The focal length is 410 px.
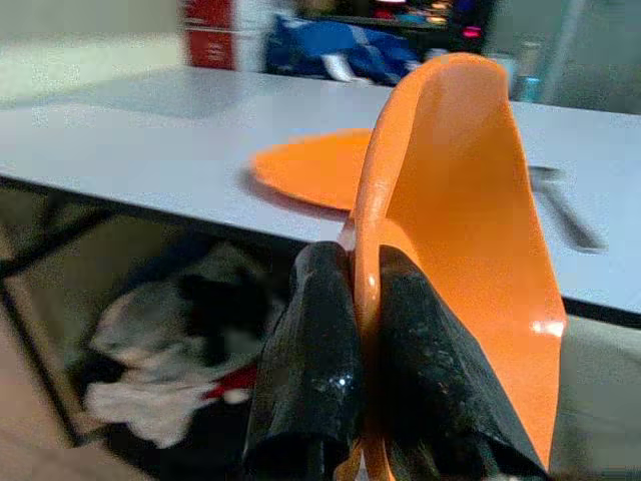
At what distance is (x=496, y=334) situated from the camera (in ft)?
0.596

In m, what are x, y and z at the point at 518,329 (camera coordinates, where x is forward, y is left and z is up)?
(0.185, -0.090, -0.043)

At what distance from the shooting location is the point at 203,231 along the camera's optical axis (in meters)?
0.372

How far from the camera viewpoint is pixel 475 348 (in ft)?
0.205

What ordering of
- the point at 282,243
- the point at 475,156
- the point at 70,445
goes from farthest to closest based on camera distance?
the point at 70,445 > the point at 282,243 > the point at 475,156

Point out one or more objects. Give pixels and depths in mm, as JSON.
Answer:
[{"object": "bowl", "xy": [461, 230], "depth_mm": 183}]

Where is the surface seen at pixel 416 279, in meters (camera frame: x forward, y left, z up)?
(0.070, -0.016, -0.008)

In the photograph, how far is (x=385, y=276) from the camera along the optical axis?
7.2 cm

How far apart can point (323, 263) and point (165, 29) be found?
1085 millimetres

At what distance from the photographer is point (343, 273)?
72 mm

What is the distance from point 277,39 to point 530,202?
3.148 ft

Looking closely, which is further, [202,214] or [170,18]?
[170,18]

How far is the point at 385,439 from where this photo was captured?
0.065 metres

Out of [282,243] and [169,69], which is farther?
[169,69]

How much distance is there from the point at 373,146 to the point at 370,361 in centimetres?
4.4

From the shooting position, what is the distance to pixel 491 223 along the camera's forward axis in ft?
0.606

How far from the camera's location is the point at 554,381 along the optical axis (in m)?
0.177

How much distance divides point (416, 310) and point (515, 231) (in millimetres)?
144
